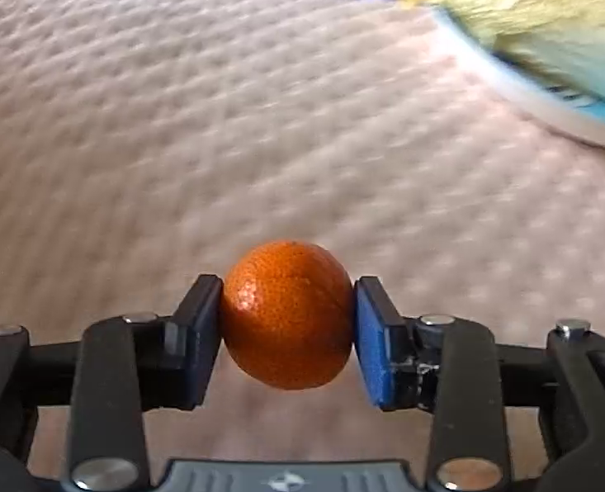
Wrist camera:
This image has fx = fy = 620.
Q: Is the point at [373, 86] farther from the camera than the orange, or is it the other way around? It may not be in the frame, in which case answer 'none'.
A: the point at [373, 86]
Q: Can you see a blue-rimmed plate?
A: yes
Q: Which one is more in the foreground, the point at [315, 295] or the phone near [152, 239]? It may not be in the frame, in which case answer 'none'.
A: none
